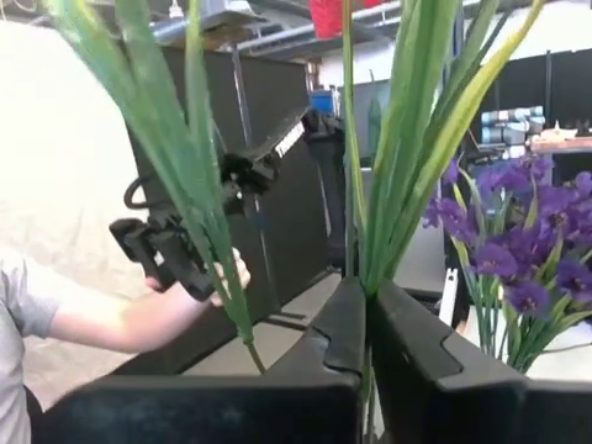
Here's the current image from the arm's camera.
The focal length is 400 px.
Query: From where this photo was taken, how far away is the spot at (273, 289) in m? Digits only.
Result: 2.97
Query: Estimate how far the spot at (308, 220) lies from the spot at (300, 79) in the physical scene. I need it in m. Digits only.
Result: 1.11
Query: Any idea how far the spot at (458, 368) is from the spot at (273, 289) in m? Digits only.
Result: 2.96
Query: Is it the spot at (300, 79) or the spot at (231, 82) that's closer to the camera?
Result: spot at (231, 82)
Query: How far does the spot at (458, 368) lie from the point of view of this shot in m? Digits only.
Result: 0.06
